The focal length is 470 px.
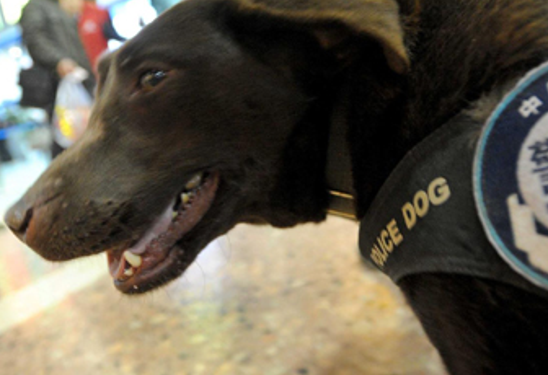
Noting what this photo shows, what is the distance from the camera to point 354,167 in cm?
78

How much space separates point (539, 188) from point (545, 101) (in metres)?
0.09

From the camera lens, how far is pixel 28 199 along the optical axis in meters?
0.98

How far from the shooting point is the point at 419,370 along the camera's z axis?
1.16 metres

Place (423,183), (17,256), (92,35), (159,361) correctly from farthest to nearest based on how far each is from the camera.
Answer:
(92,35) → (17,256) → (159,361) → (423,183)

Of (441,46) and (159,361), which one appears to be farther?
(159,361)

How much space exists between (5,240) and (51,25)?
65.3 inches

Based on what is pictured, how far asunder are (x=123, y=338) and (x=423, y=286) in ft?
4.20

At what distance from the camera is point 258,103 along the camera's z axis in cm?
87

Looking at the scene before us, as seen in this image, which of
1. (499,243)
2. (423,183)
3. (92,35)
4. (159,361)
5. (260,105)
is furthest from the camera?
(92,35)

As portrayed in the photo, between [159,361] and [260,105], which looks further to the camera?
[159,361]

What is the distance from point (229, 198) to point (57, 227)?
33cm

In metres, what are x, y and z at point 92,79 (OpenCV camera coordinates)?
(-1.45, -0.88, 3.78)

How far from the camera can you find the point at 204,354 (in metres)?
1.43

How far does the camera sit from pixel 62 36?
3.64 m

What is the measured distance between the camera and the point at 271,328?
1.48 meters

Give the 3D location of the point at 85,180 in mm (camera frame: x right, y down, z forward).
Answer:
(-368, -17, 939)

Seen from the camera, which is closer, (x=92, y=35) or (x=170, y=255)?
(x=170, y=255)

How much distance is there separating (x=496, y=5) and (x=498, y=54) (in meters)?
0.08

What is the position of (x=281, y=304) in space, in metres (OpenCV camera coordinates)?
(0.03, 0.39, 1.62)

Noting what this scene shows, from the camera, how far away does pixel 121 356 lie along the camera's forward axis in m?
1.53

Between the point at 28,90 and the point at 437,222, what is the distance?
3.78 metres

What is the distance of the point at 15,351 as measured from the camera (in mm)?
1730
